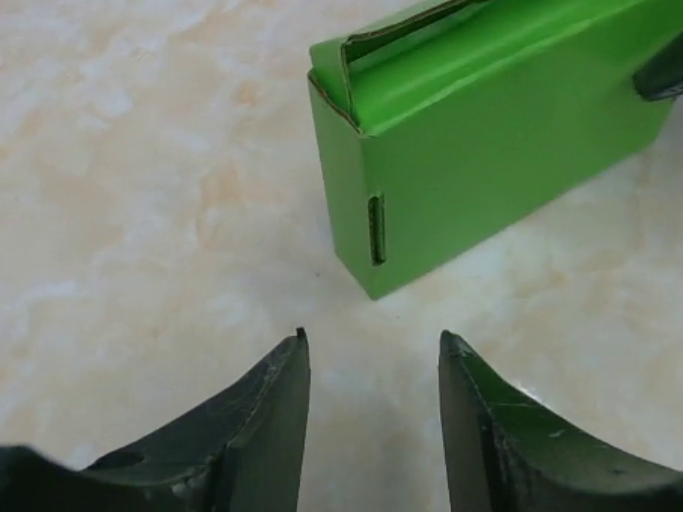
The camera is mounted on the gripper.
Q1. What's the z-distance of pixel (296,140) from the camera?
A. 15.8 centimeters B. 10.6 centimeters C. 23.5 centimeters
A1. C

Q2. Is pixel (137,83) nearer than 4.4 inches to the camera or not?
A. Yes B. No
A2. B

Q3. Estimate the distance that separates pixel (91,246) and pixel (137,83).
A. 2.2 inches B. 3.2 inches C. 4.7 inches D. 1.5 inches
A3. B

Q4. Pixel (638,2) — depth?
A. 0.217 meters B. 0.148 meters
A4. B

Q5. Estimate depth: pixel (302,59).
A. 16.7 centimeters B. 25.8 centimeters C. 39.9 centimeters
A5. B

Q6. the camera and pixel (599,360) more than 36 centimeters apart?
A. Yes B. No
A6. B

